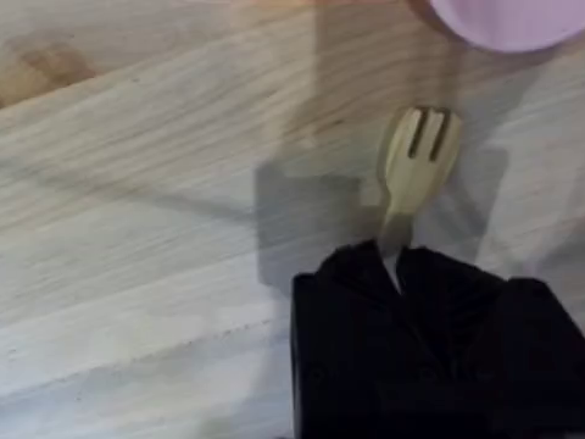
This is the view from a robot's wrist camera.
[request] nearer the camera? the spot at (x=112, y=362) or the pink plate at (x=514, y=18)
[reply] The pink plate at (x=514, y=18) is closer to the camera.
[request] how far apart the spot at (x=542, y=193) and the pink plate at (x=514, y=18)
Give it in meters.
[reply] Around 0.087 m.
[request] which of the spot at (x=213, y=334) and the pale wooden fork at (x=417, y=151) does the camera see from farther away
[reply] The spot at (x=213, y=334) is further.
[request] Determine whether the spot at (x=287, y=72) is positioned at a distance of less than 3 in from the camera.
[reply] Nope.
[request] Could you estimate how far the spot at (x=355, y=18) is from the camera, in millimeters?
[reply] It's roughly 148 mm from the lens.
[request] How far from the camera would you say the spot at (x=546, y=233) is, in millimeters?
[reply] Somewhere near 217 mm.
